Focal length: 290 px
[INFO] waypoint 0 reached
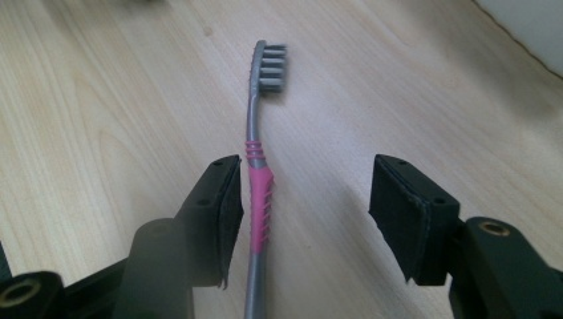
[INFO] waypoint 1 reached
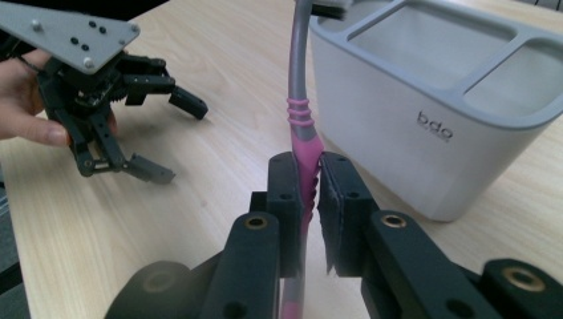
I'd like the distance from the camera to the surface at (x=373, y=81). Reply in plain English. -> I'd estimate 16.9 centimetres.
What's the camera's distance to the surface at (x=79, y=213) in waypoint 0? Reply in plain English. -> Close to 14.7 centimetres.
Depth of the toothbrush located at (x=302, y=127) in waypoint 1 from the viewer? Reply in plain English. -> That's 9.0 centimetres.
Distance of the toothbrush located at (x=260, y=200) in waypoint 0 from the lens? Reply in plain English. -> Its depth is about 12.8 centimetres.
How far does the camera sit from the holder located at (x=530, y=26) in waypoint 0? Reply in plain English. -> Close to 13.3 centimetres.
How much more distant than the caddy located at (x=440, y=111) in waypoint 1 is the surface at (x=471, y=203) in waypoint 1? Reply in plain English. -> Roughly 4.9 centimetres.
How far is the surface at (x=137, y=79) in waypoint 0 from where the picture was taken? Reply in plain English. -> Roughly 16.5 centimetres from the viewpoint.
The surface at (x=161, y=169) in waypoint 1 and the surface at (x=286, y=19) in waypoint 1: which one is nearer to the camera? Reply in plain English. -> Pretty sure it's the surface at (x=161, y=169) in waypoint 1.
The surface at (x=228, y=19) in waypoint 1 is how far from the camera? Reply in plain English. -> It's 44.9 centimetres away.
